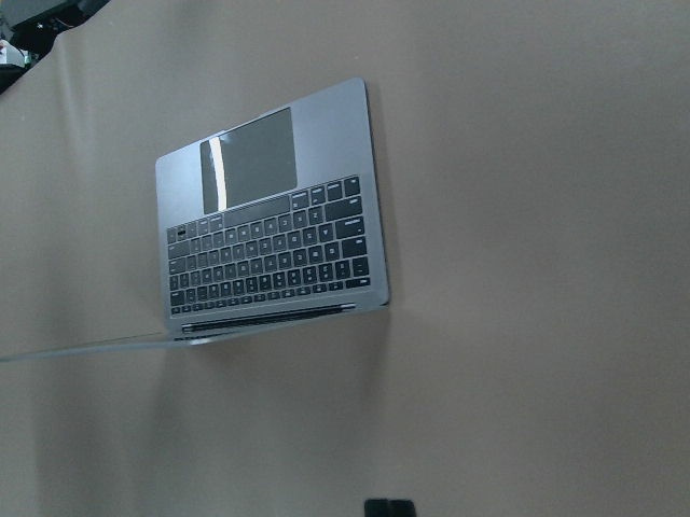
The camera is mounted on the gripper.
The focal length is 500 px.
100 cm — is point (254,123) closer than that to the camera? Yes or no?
yes
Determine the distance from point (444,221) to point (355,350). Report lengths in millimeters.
142 mm
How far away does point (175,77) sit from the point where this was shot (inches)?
24.4 in
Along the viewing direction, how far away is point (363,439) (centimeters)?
44.1 cm
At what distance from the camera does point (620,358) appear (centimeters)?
33.6 cm
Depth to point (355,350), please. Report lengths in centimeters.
45.2 cm
